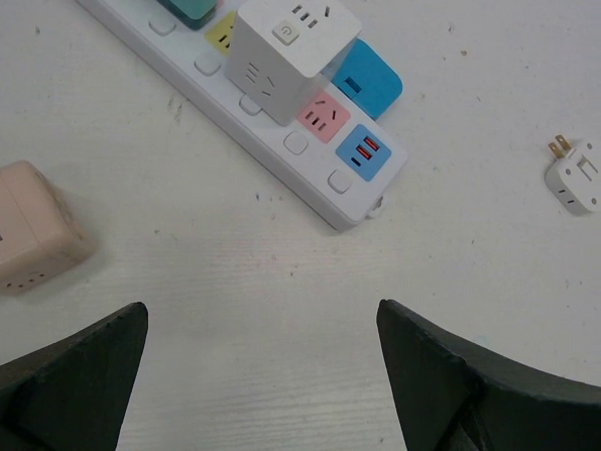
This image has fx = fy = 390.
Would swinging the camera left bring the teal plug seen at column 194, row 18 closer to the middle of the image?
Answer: yes
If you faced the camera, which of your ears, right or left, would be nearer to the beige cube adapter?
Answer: right
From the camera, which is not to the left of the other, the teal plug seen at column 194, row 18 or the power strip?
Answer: the power strip
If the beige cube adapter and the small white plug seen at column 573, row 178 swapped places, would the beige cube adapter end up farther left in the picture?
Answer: no
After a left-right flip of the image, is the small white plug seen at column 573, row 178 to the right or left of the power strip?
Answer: left
